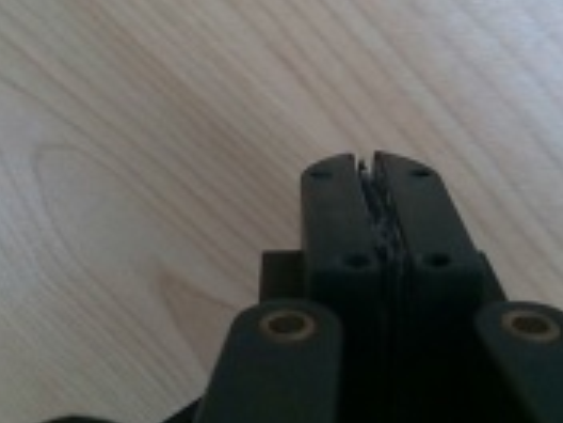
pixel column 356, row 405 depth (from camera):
8 cm
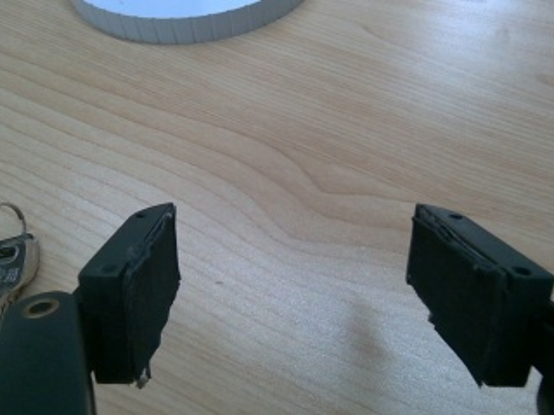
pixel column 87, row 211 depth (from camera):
15 cm
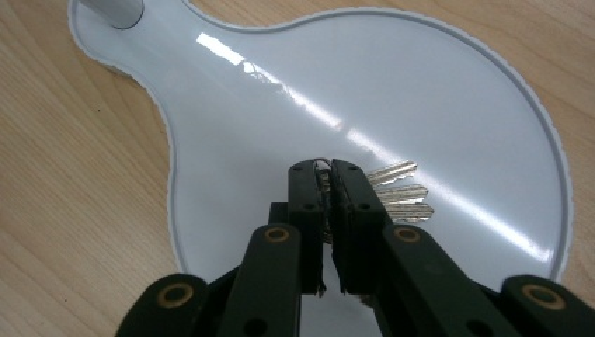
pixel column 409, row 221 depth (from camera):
13 cm
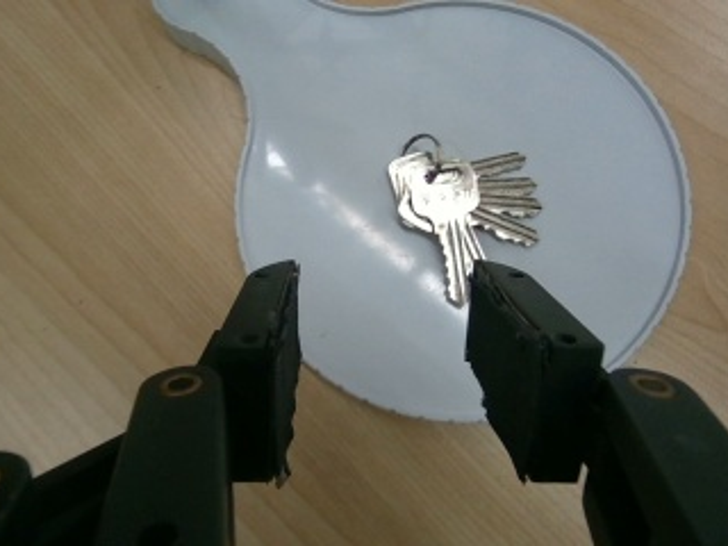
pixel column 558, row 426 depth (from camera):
7 cm
